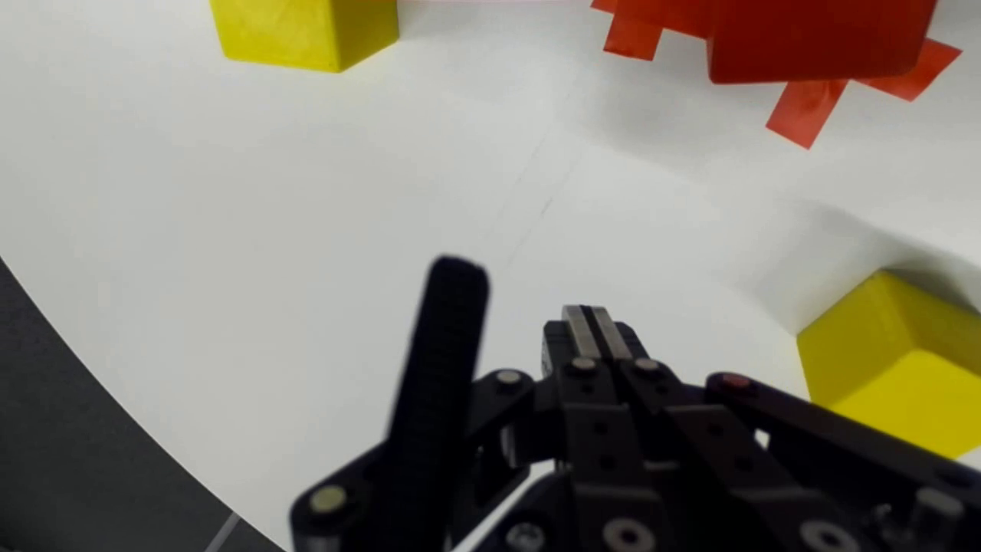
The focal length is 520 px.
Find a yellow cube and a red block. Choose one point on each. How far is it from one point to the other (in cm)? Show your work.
Yellow cube: pixel (322, 35), depth: about 17.7 cm
Red block: pixel (785, 41), depth: about 13.9 cm
Gap in the image plane: about 13.5 cm
Depth gap = 17.7 - 13.9 = 3.8 cm
Distance = sqrt(gap in the image plane^2 + depth gap^2) = sqrt(13.5^2 + 3.8^2) = 14.0 cm
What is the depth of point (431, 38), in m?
0.22
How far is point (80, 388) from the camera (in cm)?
225.6
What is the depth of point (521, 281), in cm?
27.6
